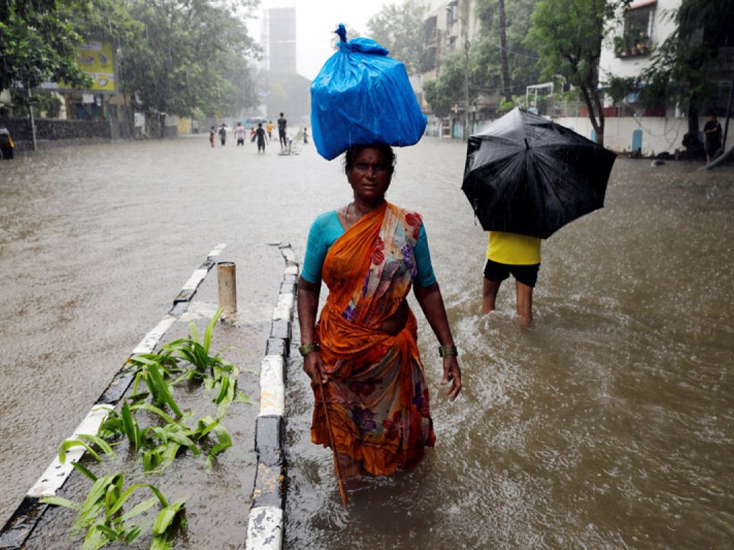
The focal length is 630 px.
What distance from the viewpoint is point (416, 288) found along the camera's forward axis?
8.96 feet

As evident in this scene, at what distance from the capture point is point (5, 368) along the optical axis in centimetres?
425

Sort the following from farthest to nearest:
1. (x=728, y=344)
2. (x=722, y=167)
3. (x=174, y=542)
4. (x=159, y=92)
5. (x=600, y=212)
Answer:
(x=159, y=92)
(x=722, y=167)
(x=600, y=212)
(x=728, y=344)
(x=174, y=542)

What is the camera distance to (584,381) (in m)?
4.18

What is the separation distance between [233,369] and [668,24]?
81.7ft

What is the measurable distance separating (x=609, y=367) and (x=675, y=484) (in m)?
1.46

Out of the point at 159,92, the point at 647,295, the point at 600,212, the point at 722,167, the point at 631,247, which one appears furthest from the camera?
the point at 159,92

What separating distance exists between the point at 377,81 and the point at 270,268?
4.77 m

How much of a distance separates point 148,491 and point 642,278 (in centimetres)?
556

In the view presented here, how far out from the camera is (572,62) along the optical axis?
23.0 m

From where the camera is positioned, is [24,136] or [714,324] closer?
[714,324]

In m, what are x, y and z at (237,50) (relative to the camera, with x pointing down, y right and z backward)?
(-22.18, -12.77, -62.21)

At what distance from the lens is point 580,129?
98.3 feet

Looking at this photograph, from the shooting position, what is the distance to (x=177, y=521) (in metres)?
2.56

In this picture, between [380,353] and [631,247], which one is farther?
[631,247]

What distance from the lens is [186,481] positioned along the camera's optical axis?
2.90 meters

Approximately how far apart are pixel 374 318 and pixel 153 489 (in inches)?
44.9

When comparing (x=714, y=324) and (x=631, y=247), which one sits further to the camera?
(x=631, y=247)

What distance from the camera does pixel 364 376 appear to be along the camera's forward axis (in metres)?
2.59

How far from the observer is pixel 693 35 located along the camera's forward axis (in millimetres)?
22314

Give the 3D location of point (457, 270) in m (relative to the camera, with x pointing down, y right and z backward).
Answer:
(-0.05, 1.01, -7.06)

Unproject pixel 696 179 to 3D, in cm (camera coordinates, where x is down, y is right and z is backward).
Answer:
(-252, 865, -1663)

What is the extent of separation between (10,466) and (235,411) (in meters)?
1.13
